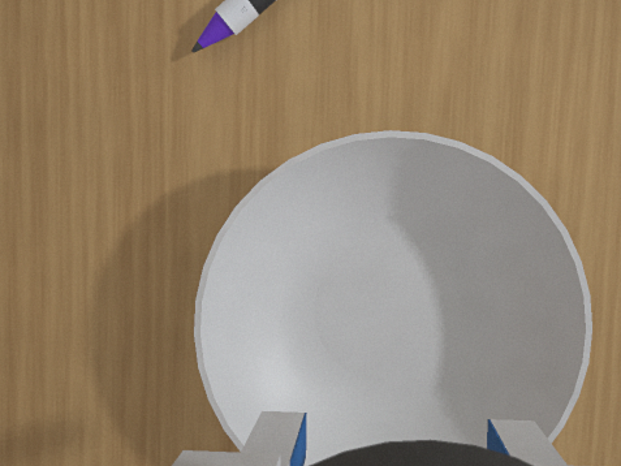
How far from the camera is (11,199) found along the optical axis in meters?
0.280

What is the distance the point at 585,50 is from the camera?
9.53 inches

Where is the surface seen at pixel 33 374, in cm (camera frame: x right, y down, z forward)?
(-15.3, 7.9, 28.8)

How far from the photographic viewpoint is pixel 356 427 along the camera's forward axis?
259mm

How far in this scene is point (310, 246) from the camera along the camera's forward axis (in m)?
0.259

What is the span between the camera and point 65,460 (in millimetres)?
291

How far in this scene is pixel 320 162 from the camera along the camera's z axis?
0.742ft

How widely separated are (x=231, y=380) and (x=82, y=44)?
0.633ft

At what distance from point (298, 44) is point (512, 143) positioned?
12.5 cm

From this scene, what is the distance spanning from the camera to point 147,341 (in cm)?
28.0

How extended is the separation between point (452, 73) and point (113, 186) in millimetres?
192

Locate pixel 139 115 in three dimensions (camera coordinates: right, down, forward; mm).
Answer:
(-90, -63, 269)

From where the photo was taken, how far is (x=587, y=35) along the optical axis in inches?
9.50
